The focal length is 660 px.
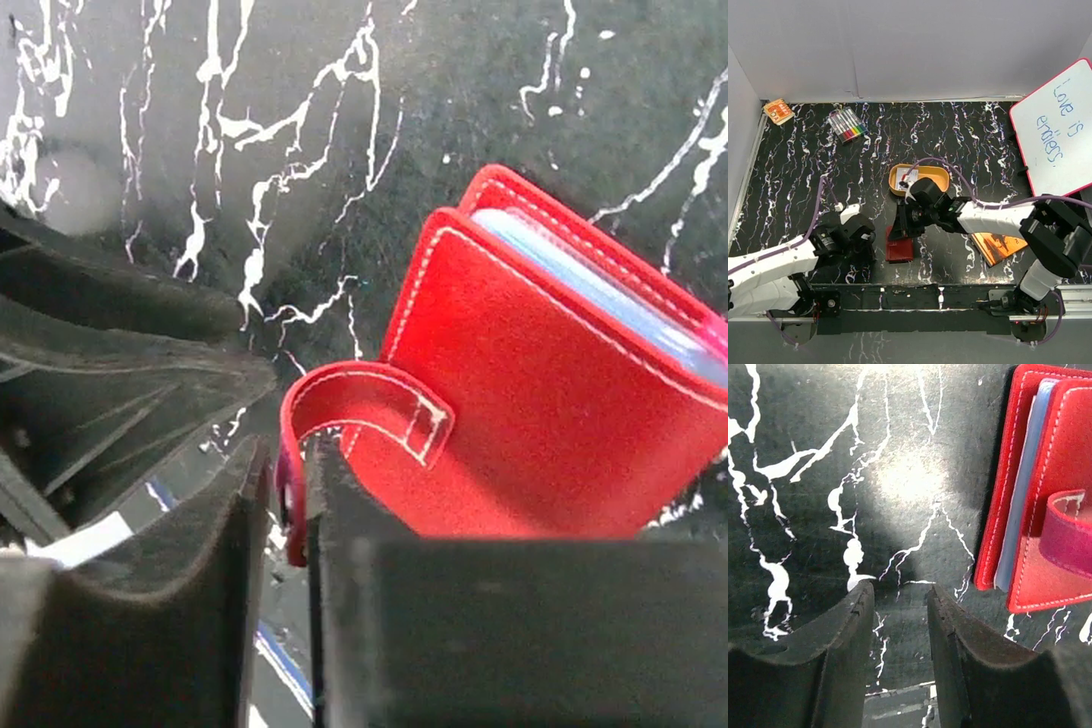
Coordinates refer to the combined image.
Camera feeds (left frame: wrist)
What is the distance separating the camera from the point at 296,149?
7.74 inches

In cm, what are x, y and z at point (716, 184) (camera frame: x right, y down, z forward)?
(6.6, -3.4, 12.8)

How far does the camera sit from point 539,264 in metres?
0.132

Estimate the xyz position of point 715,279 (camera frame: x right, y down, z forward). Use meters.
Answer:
(0.068, -0.016, 0.133)

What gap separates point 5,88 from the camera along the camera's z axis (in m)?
0.316

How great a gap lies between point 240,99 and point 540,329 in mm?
130

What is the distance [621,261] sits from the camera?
5.51 inches

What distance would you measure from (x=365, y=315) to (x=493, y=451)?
64 mm

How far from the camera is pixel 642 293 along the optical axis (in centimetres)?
13.8

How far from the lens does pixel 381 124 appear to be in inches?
6.86

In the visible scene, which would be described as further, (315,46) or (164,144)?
(164,144)

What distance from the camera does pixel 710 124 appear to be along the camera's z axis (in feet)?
0.413

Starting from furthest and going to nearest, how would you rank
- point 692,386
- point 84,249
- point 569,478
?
point 84,249, point 569,478, point 692,386

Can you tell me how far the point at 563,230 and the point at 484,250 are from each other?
0.022 m

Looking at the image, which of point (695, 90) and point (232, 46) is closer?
point (695, 90)

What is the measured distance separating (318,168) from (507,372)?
9.0 centimetres

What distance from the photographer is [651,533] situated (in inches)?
6.21
